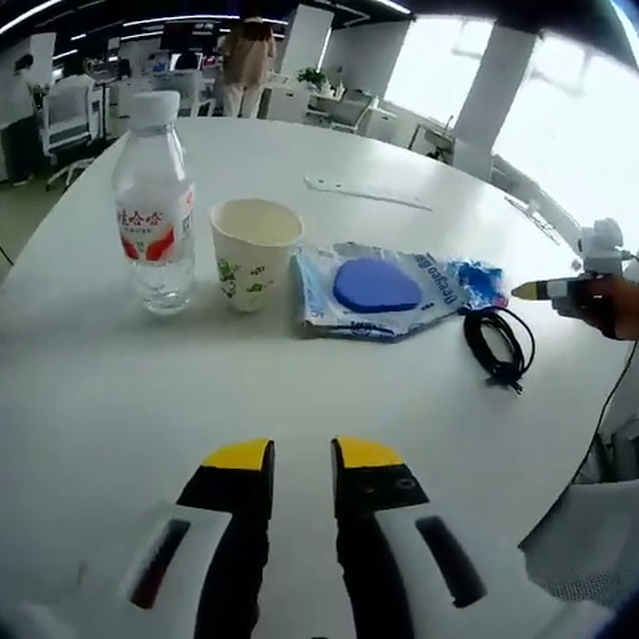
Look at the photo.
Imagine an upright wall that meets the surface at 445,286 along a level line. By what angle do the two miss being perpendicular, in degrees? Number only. 27
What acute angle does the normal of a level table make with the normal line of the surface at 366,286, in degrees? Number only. 2
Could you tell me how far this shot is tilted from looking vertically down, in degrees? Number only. 43
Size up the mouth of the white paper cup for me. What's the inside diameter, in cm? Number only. 6.2
